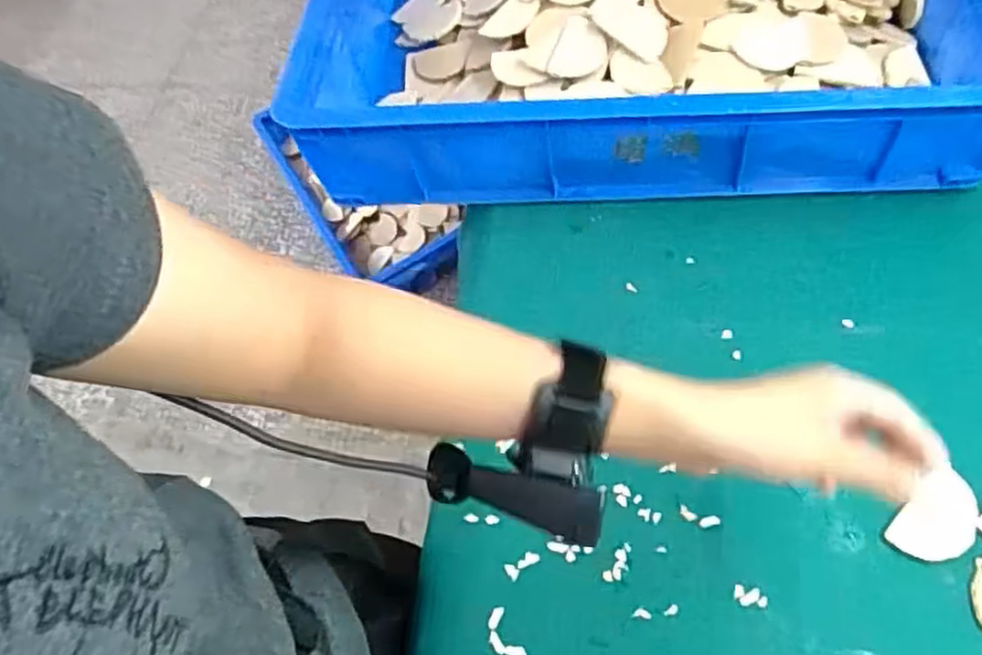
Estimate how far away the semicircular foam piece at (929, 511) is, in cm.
48.4
